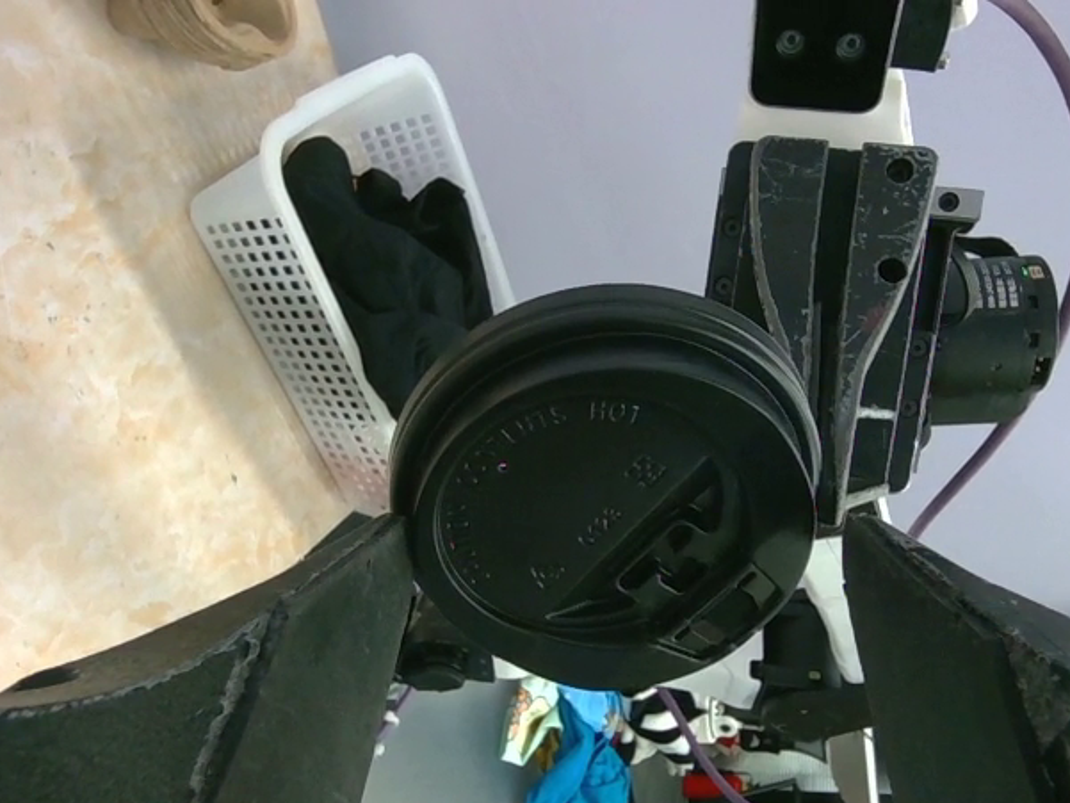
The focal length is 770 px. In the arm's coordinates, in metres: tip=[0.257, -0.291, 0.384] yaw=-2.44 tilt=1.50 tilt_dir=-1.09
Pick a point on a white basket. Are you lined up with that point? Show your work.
White basket: at (275, 276)
Where the gripper would land, going straight down: (625, 527)
Gap right in the picture ≈ 0.177 m (as if seen from straight overhead; perspective puts the point's pixel left of the landing spot)
Gap up in the picture ≈ 0.263 m
Picture right, in the arm's axes = (cos(yaw), sin(yaw)) = (cos(-2.44), sin(-2.44)) = (-0.764, -0.645)
Picture up, in the arm's axes = (-sin(yaw), cos(yaw)) = (0.645, -0.764)
Move = gap right × picture right + gap up × picture up = 0.177 × (-0.764, -0.645) + 0.263 × (0.645, -0.764) = (0.034, -0.315) m
New position = tip + move = (0.257, -0.291) + (0.034, -0.315) = (0.291, -0.606) m
Length of the move = √(0.034² + (-0.315)²) = 0.317 m
Lined up (within 0.02 m)? 0.317 ≥ 0.02, so no
